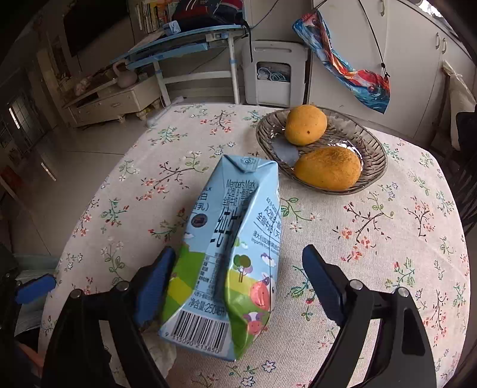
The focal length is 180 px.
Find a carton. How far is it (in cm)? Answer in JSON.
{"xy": [221, 295], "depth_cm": 7.7}
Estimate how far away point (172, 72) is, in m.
1.14
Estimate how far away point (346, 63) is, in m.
0.62
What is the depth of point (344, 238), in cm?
12.9
